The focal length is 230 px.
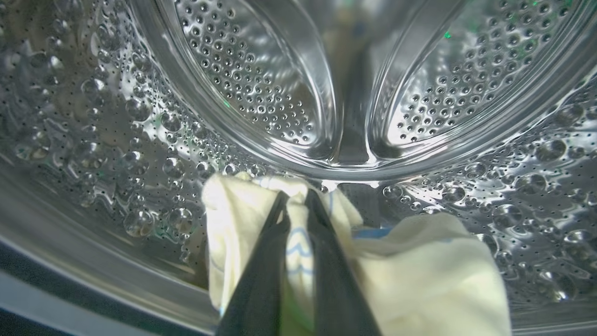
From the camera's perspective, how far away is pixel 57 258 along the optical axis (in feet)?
0.319

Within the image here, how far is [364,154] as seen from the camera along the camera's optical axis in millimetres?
364

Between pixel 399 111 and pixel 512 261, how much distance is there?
0.684ft

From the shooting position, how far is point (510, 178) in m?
0.248

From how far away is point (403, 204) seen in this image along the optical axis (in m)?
0.321

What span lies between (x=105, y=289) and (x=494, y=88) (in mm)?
420

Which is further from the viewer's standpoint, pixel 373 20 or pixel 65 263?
pixel 373 20

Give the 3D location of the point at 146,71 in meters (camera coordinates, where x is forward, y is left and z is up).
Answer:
(0.269, 0.182, 0.108)

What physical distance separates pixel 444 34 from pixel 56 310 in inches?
14.87

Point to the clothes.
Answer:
(419, 266)

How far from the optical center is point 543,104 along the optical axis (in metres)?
0.254

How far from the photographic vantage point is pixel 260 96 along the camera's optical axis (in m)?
0.340

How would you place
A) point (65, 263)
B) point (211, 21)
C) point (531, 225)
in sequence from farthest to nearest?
point (211, 21), point (531, 225), point (65, 263)

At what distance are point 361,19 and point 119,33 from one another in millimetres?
267

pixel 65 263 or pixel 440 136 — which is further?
pixel 440 136

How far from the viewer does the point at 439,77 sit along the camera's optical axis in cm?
28.6

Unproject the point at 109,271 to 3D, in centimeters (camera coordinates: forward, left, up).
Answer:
(11.5, 9.9, -5.8)

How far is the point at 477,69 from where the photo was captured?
10.83 inches
